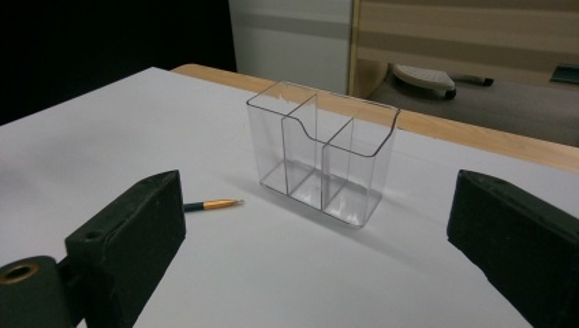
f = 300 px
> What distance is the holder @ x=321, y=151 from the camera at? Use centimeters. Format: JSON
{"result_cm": 24.9}
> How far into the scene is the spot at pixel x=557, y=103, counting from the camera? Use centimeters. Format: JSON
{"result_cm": 161.4}
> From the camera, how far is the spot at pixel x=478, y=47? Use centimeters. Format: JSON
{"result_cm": 116.8}
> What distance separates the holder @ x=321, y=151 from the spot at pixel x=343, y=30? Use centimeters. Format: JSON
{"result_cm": 132.9}
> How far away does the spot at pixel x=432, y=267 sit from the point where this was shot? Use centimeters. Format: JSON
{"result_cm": 24.2}
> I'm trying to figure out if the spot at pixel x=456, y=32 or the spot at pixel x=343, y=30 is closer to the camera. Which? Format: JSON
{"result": "spot at pixel x=456, y=32"}
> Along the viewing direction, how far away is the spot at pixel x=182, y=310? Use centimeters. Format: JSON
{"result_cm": 22.5}
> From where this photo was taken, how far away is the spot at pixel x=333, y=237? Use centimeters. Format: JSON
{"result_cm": 27.2}
